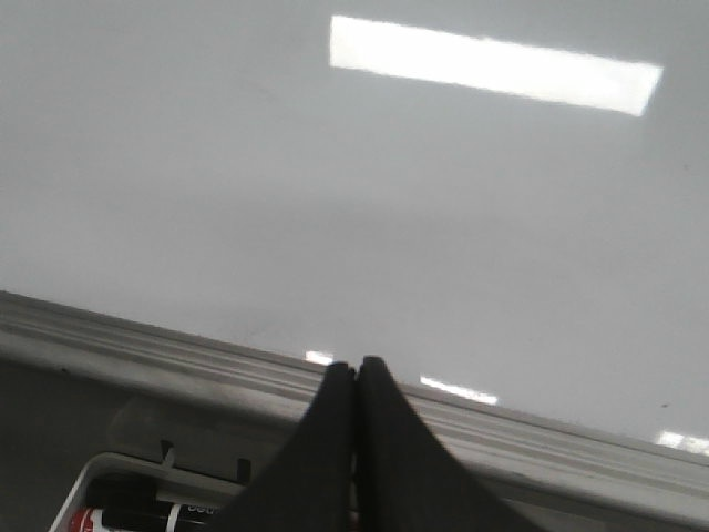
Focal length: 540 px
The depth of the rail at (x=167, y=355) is 17.8 cm.
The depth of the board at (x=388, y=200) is 18.4 cm.
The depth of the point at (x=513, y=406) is 17.8 cm.
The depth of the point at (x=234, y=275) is 18.3 cm.
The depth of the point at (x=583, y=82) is 18.6 cm.
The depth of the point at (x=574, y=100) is 18.6 cm.
